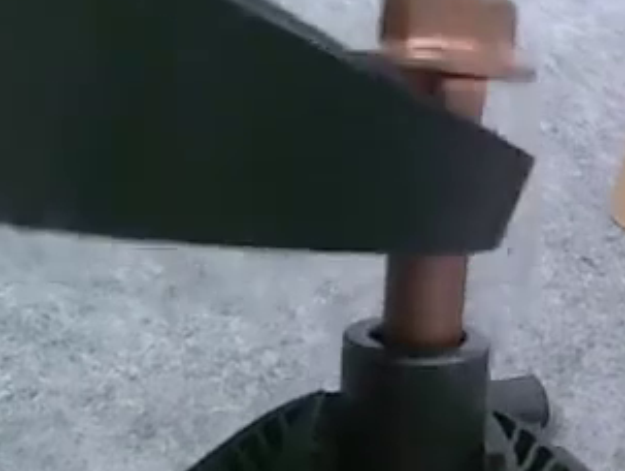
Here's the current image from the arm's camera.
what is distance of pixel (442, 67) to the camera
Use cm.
From the viewpoint of this photo, pixel (442, 67) is 10.7 centimetres away.
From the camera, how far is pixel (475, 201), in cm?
The depth of pixel (475, 201) is 10.7 centimetres.
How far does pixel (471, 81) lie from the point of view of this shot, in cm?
From the viewpoint of this photo, pixel (471, 81) is 10.9 centimetres away.
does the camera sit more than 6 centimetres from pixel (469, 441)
Yes
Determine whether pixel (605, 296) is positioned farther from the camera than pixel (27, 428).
Yes
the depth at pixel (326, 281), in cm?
The estimated depth of pixel (326, 281) from the camera is 33.9 centimetres.
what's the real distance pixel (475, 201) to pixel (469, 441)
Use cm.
Pixel (469, 441) lies at a distance from pixel (475, 201) of about 3.0 centimetres.
